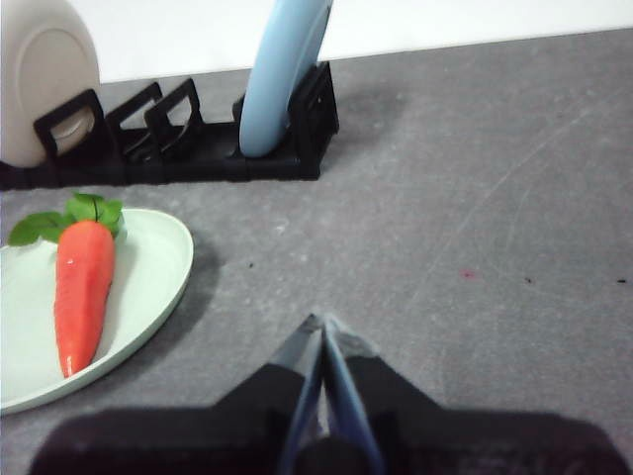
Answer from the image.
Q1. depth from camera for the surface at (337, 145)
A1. 0.483 meters

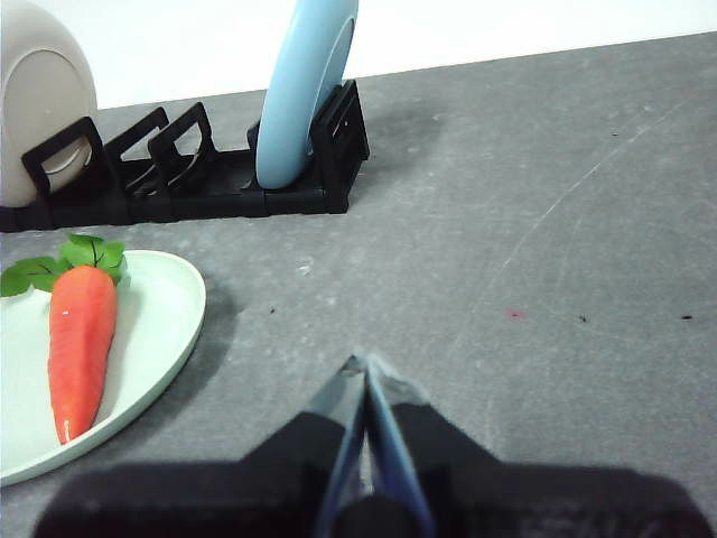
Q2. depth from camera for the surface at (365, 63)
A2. 0.736 meters

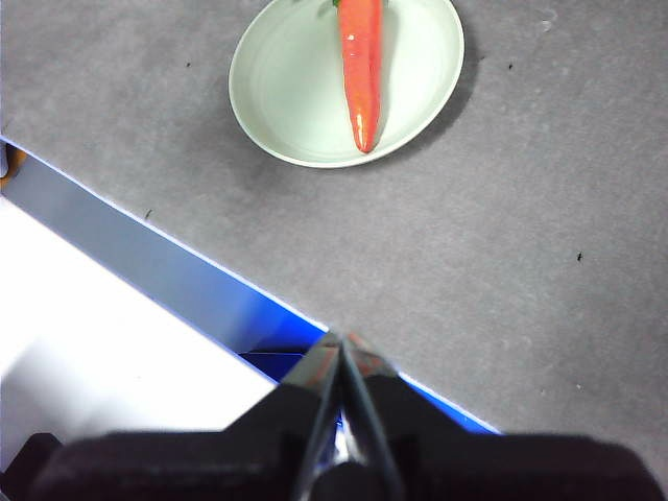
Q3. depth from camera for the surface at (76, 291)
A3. 0.410 meters

